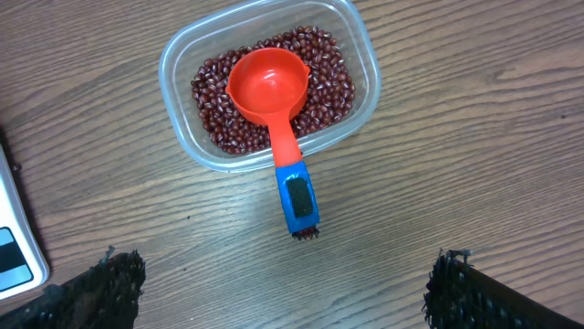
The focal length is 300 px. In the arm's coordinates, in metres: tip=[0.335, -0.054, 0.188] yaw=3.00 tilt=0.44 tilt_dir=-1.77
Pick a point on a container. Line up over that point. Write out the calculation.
Container: at (256, 19)
Spot straight below the gripper: (285, 217)
Offset right in the picture ≈ -0.023 m
Offset up in the picture ≈ 0.147 m
Picture right, in the arm's axes = (cos(yaw), sin(yaw)) = (cos(3.00), sin(3.00)) = (-0.990, 0.141)
Picture up, in the arm's axes = (-sin(yaw), cos(yaw)) = (-0.141, -0.990)
Move = offset right · picture right + offset up · picture up = -0.023 · (-0.990, 0.141) + 0.147 · (-0.141, -0.990) = (0.002, -0.149) m
Target = tip + move = (0.335, -0.054) + (0.002, -0.149) = (0.337, -0.203) m
Length of the move = √(0.002² + (-0.149)²) = 0.149 m
Lined up before moving (within 0.02 m)? 0.149 ≥ 0.02, so no
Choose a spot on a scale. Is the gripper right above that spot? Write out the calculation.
Scale: at (23, 263)
Spot straight below the gripper: (285, 217)
Offset right in the picture ≈ -0.238 m
Offset up in the picture ≈ -0.057 m
Picture right, in the arm's axes = (cos(yaw), sin(yaw)) = (cos(3.00), sin(3.00)) = (-0.990, 0.141)
Picture up, in the arm's axes = (-sin(yaw), cos(yaw)) = (-0.141, -0.990)
Move = offset right · picture right + offset up · picture up = -0.238 · (-0.990, 0.141) + (-0.057) · (-0.141, -0.990) = (0.244, 0.023) m
Target = tip + move = (0.335, -0.054) + (0.244, 0.023) = (0.579, -0.031) m
Length of the move = √(0.244² + 0.023²) = 0.245 m
Lined up (within 0.02 m)? 0.245 ≥ 0.02, so no
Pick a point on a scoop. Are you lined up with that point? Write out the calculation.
Scoop: at (266, 90)
Spot straight below the gripper: (285, 217)
Offset right in the picture ≈ -0.016 m
Offset up in the picture ≈ 0.100 m
Picture right, in the arm's axes = (cos(yaw), sin(yaw)) = (cos(3.00), sin(3.00)) = (-0.990, 0.141)
Picture up, in the arm's axes = (-sin(yaw), cos(yaw)) = (-0.141, -0.990)
Move = offset right · picture right + offset up · picture up = -0.016 · (-0.990, 0.141) + 0.100 · (-0.141, -0.990) = (0.002, -0.101) m
Target = tip + move = (0.335, -0.054) + (0.002, -0.101) = (0.337, -0.155) m
Length of the move = √(0.002² + (-0.101)²) = 0.101 m
Lined up (within 0.02 m)? 0.101 ≥ 0.02, so no
